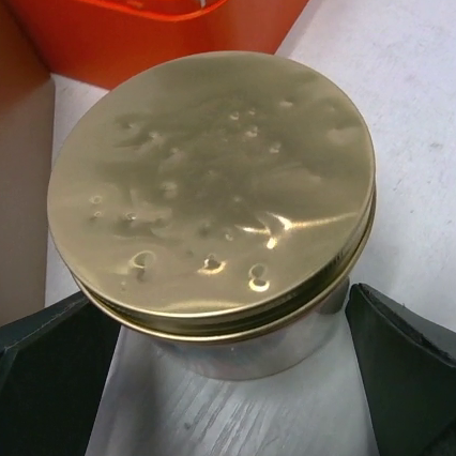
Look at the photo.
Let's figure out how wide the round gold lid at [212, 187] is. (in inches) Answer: about 2.9 inches
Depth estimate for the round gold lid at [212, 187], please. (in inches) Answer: about 3.7 inches
